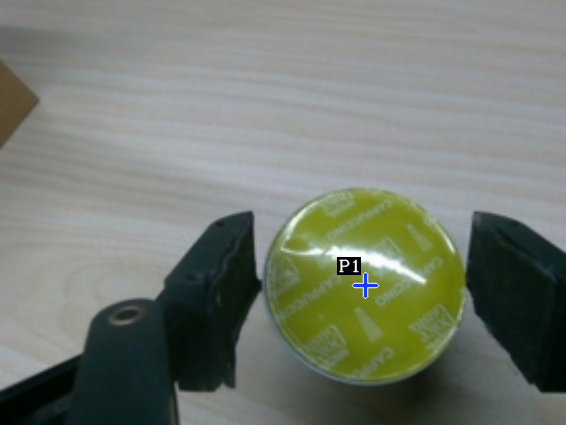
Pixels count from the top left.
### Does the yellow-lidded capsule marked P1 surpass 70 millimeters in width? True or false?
False

